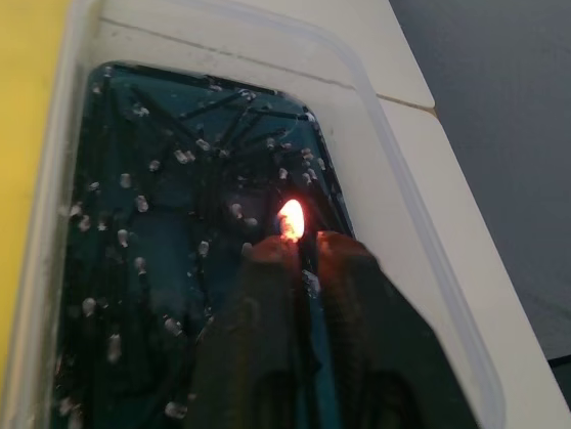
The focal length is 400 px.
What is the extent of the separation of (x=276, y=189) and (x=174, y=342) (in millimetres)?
82

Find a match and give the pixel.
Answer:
[292, 230]

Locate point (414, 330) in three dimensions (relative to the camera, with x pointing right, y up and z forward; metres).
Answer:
(0.022, -0.019, 0.067)

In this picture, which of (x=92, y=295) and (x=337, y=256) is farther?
(x=92, y=295)

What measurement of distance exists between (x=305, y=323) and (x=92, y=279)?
8.6cm

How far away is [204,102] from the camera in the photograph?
0.633ft

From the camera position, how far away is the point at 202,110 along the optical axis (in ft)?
0.622

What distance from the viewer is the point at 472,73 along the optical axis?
0.409 meters

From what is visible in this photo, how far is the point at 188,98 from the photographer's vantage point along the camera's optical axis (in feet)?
0.624

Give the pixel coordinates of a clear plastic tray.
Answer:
(423, 299)

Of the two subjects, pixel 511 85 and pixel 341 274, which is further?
pixel 511 85

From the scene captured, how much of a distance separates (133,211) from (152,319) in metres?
0.042

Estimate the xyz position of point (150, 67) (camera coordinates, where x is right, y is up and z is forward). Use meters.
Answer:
(-0.067, 0.073, 0.194)

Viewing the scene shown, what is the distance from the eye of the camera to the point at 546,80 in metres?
0.355

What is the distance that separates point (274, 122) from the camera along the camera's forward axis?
20.7 centimetres

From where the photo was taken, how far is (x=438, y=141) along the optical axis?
340 mm

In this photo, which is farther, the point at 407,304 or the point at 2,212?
the point at 2,212

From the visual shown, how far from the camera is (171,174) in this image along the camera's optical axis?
16.1 cm

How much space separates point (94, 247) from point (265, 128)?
10.3 cm
